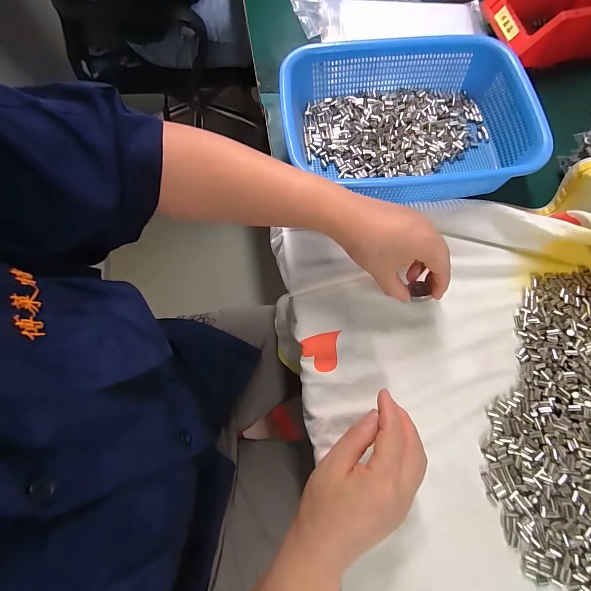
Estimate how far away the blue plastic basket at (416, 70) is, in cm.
38.8
